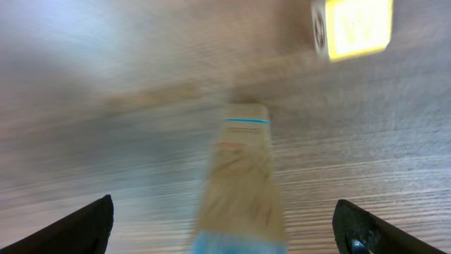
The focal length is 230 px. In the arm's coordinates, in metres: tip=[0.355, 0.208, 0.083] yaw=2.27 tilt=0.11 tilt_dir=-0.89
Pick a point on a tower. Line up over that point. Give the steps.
Tower: pixel (239, 169)
Spot straight below the gripper: (236, 122)
Offset right in the image ≈ 0.006 m
Offset up in the image ≈ 0.015 m (measured parallel to the ground, though from here the point appears below the landing spot)
Image right, in the arm's axes = (cos(yaw), sin(yaw)) = (cos(2.27), sin(2.27)) = (-0.644, 0.765)
Image up, in the arm's axes = (-sin(yaw), cos(yaw)) = (-0.765, -0.644)
Move = offset right × image right + offset up × image up = 0.006 × (-0.644, 0.765) + 0.015 × (-0.765, -0.644) = (-0.015, -0.005) m
Goal = tip + move = (0.355, 0.208) + (-0.015, -0.005) = (0.340, 0.203) m
Length of the move = √((-0.015)² + (-0.005)²) = 0.016 m
Lined up before moving (within 0.02 m)? 0.016 < 0.02, so yes
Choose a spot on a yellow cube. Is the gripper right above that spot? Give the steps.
Yellow cube: pixel (352, 26)
Spot straight below the gripper: (236, 122)
Offset right in the image ≈ 0.059 m
Offset up in the image ≈ 0.070 m
Image right, in the arm's axes = (cos(yaw), sin(yaw)) = (cos(2.27), sin(2.27)) = (-0.644, 0.765)
Image up, in the arm's axes = (-sin(yaw), cos(yaw)) = (-0.765, -0.644)
Move = offset right × image right + offset up × image up = 0.059 × (-0.644, 0.765) + 0.070 × (-0.765, -0.644) = (-0.092, 0.000) m
Goal = tip + move = (0.355, 0.208) + (-0.092, 0.000) = (0.263, 0.208) m
Length of the move = √((-0.092)² + 0.000²) = 0.092 m
Lined up (within 0.02 m)? 0.092 ≥ 0.02, so no
